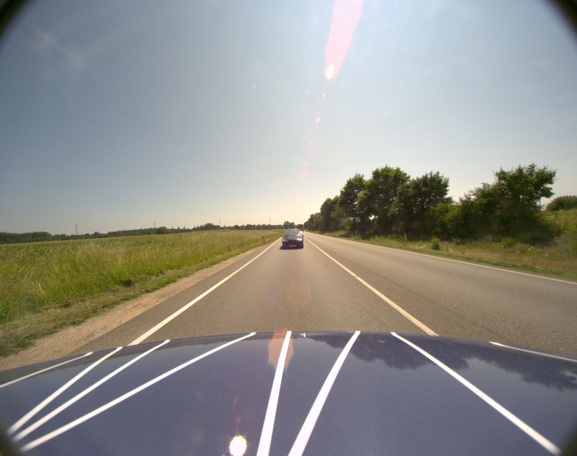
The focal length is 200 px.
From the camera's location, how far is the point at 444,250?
12.4 m

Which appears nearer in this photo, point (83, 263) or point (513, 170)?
point (83, 263)

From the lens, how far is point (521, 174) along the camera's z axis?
39.1 ft

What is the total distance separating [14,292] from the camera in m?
4.65

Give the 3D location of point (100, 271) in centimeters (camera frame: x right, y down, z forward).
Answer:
(-645, 140, 690)

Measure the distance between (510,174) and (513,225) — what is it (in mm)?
3142

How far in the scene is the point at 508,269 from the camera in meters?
6.95

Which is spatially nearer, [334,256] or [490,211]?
[334,256]

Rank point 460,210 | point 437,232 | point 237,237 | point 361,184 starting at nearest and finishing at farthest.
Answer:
point 460,210, point 437,232, point 237,237, point 361,184

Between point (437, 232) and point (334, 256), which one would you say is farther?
point (437, 232)

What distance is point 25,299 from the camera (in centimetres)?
429

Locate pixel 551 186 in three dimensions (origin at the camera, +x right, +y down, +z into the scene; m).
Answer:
(15.76, -2.63, 12.20)

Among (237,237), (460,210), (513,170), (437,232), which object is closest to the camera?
(513,170)

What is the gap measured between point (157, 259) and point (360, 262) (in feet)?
32.7

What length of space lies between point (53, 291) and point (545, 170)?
22689 millimetres

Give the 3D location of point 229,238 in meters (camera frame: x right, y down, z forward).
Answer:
(-7.07, 0.97, 23.74)

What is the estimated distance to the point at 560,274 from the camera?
6.22 meters

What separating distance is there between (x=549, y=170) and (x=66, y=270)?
23065 millimetres

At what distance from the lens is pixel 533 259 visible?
851 cm

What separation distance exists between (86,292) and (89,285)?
0.26 metres

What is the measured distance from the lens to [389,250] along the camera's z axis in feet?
43.5

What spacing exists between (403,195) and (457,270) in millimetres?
16579

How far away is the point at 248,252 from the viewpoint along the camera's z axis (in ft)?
52.3
